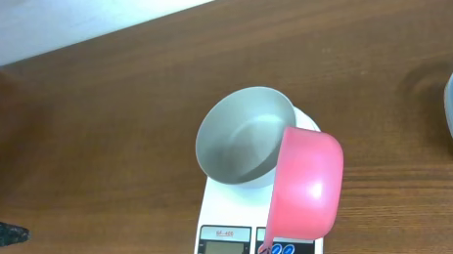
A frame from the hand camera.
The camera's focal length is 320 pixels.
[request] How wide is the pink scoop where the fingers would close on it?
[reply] To grasp the pink scoop, the gripper must open about 2.3 cm.
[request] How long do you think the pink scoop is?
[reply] Lengthwise, the pink scoop comes in at around 3.8 cm.
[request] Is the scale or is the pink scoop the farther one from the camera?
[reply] Of the scale and the pink scoop, the camera is farther from the scale.
